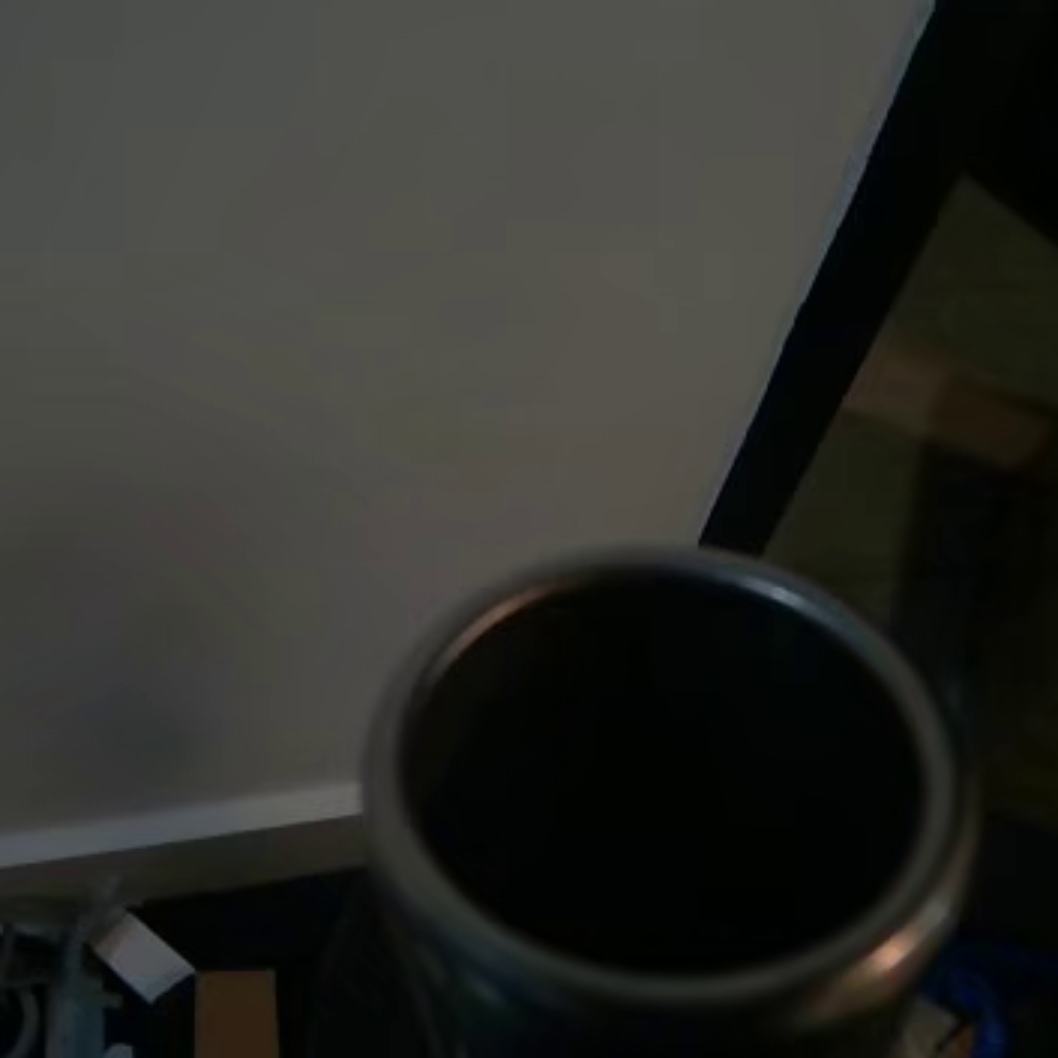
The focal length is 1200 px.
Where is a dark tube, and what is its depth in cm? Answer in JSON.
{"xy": [663, 873], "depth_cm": 11.3}
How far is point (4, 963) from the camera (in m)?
0.609
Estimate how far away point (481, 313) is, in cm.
36.6
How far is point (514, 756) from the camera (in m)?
0.103
